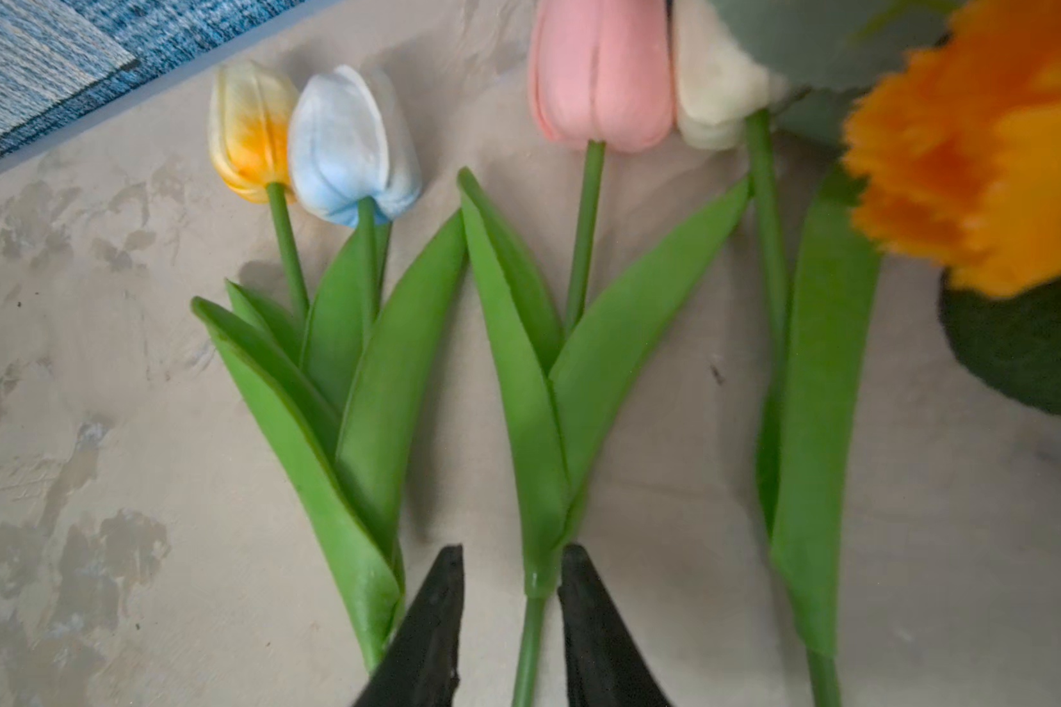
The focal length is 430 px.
Question: Would the orange sunflower appear on the right or left if this photo were shown mirrored?
Answer: left

Question: For a person facing the camera, which one is on their right, the yellow tulip near (251,93) or the pink tulip near (602,61)?
Answer: the yellow tulip

Question: Someone says the yellow tulip near (251,93) is farther from the camera than the orange sunflower. Are they right?
Answer: yes

Question: To push the pale-blue tulip near (349,139) off the farther of the photo's left and right edges, which side of it do I poke, left or right?
Answer: left

Question: In image pixels, stepping by dx = x of the pink tulip near (602,61) minus x of the orange sunflower moves you which way, right or left?
Answer: left

Question: Advising a photographer using on-camera flash on two matching objects: which risks being underexposed, the pale-blue tulip near (349,139) or the orange sunflower?
Answer: the pale-blue tulip

